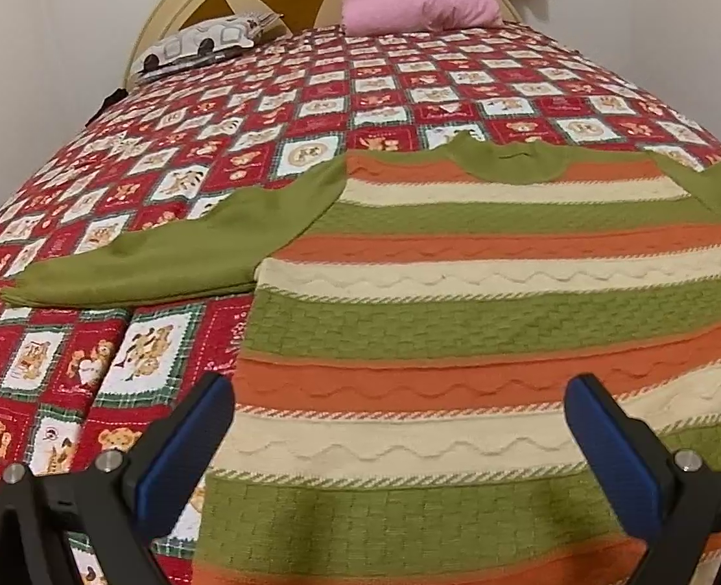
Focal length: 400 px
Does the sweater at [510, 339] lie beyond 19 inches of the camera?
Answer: no
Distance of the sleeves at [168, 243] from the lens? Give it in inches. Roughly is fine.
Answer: 14 inches
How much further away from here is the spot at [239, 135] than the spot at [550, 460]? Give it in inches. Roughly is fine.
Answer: 16 inches
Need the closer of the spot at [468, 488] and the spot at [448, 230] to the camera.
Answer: the spot at [468, 488]
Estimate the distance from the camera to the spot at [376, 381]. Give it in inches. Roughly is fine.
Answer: 8 inches
